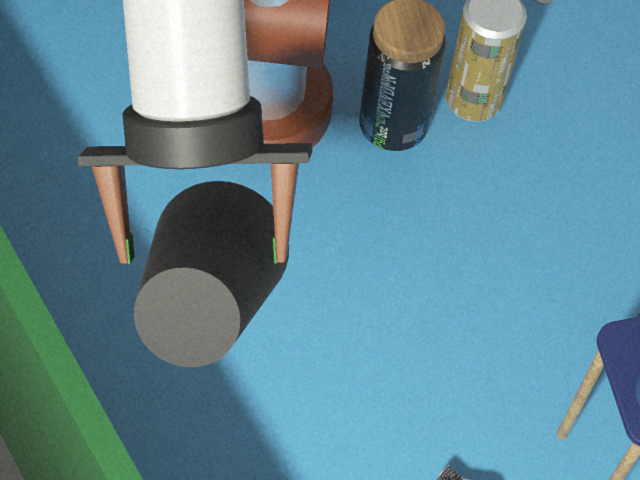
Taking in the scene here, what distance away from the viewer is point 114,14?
1394mm

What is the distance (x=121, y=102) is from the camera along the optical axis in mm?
1347

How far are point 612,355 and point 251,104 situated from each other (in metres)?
0.349

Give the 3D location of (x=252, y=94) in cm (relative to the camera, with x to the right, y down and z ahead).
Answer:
(-5.7, -12.4, 127.3)

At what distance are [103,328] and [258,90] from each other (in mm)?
238

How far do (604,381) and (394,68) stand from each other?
311 mm

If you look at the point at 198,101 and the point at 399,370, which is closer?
the point at 198,101

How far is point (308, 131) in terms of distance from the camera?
130.3 centimetres

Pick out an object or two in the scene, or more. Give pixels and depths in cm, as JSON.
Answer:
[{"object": "jar", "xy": [401, 74], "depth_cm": 122.5}, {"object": "cup", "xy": [206, 272], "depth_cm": 80.9}]

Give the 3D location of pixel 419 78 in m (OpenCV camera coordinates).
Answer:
(0.082, -0.133, 1.233)

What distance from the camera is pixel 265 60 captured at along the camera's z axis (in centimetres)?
121.2

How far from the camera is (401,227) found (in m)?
1.299

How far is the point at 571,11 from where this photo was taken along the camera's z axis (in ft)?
4.657

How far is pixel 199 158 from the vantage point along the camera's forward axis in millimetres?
807

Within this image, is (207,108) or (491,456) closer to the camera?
(207,108)

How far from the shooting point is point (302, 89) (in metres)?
1.297

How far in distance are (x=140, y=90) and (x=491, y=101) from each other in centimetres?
57.1

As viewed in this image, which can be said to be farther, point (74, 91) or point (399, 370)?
point (74, 91)
